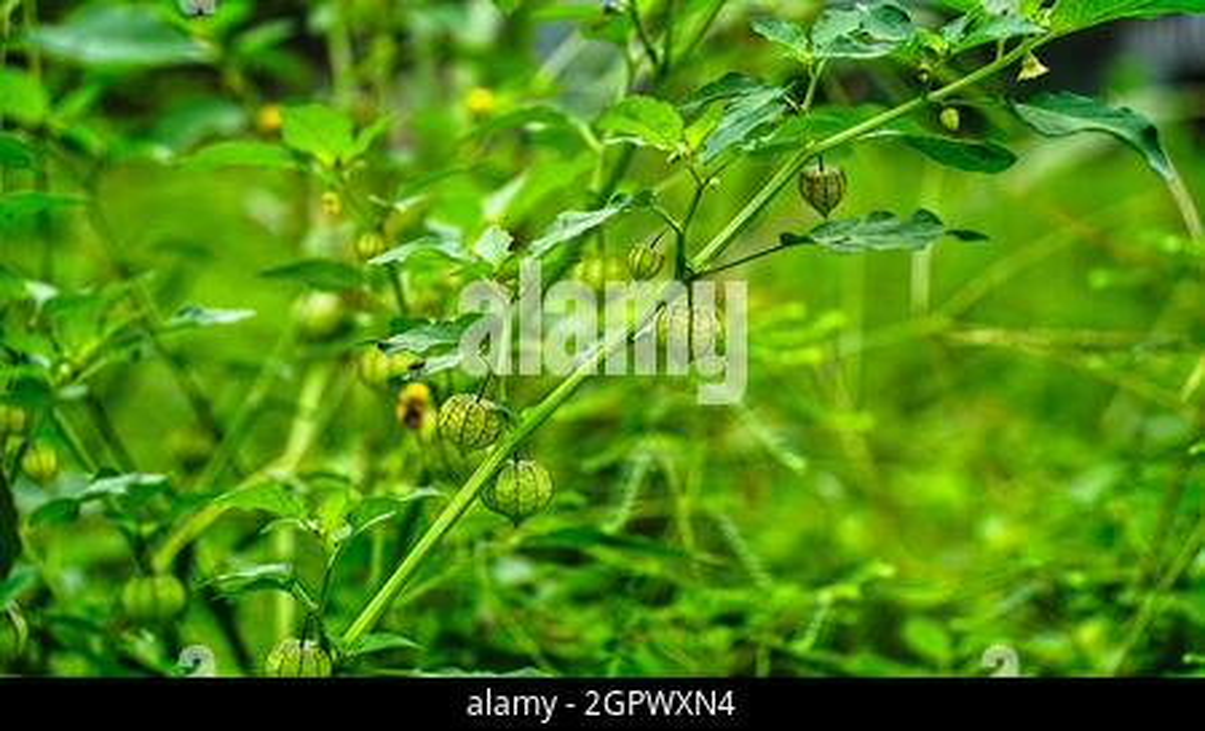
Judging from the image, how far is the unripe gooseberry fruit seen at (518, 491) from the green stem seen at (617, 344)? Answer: 2.0 in
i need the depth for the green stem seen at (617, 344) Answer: 28.3 in
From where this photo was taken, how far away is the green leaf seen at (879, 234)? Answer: 28.0 in
